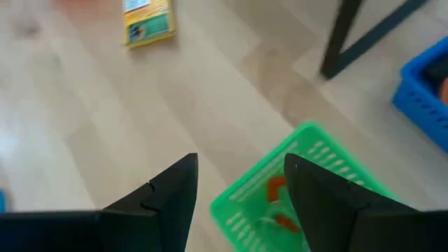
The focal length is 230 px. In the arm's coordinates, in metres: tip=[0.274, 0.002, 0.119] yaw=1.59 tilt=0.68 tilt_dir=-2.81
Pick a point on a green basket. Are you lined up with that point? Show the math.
Green basket: pixel (241, 209)
Going straight down, the gripper lands at: (261, 175)
Gap right in the picture ≈ -0.024 m
Gap up in the picture ≈ -0.031 m
Picture right, in the arm's axes = (cos(yaw), sin(yaw)) = (cos(1.59), sin(1.59)) = (-0.019, 1.000)
Picture up, in the arm's axes = (-sin(yaw), cos(yaw)) = (-1.000, -0.019)
Move = gap right × picture right + gap up × picture up = -0.024 × (-0.019, 1.000) + (-0.031) × (-1.000, -0.019) = (0.031, -0.023) m
New position = tip + move = (0.274, 0.002) + (0.031, -0.023) = (0.305, -0.021) m
Length of the move = √(0.031² + (-0.023)²) = 0.039 m
Lined up (within 0.02 m)? 0.039 ≥ 0.02, so no
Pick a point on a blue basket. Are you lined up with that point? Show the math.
Blue basket: pixel (416, 101)
Going straight down, the gripper lands at: (261, 175)
Gap right in the picture ≈ 0.130 m
Gap up in the picture ≈ 0.061 m
Picture right, in the arm's axes = (cos(yaw), sin(yaw)) = (cos(1.59), sin(1.59)) = (-0.019, 1.000)
Picture up, in the arm's axes = (-sin(yaw), cos(yaw)) = (-1.000, -0.019)
Move = gap right × picture right + gap up × picture up = 0.130 × (-0.019, 1.000) + 0.061 × (-1.000, -0.019) = (-0.063, 0.129) m
New position = tip + move = (0.274, 0.002) + (-0.063, 0.129) = (0.211, 0.131) m
Length of the move = √((-0.063)² + 0.129²) = 0.144 m
Lined up (within 0.02 m)? 0.144 ≥ 0.02, so no
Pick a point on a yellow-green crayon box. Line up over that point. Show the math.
Yellow-green crayon box: pixel (150, 25)
Going straight down, the gripper lands at: (261, 175)
Gap right in the picture ≈ -0.144 m
Gap up in the picture ≈ 0.203 m
Picture right, in the arm's axes = (cos(yaw), sin(yaw)) = (cos(1.59), sin(1.59)) = (-0.019, 1.000)
Picture up, in the arm's axes = (-sin(yaw), cos(yaw)) = (-1.000, -0.019)
Move = gap right × picture right + gap up × picture up = -0.144 × (-0.019, 1.000) + 0.203 × (-1.000, -0.019) = (-0.200, -0.148) m
New position = tip + move = (0.274, 0.002) + (-0.200, -0.148) = (0.074, -0.146) m
Length of the move = √((-0.200)² + (-0.148)²) = 0.249 m
Already lined up (within 0.02 m)? 0.249 ≥ 0.02, so no
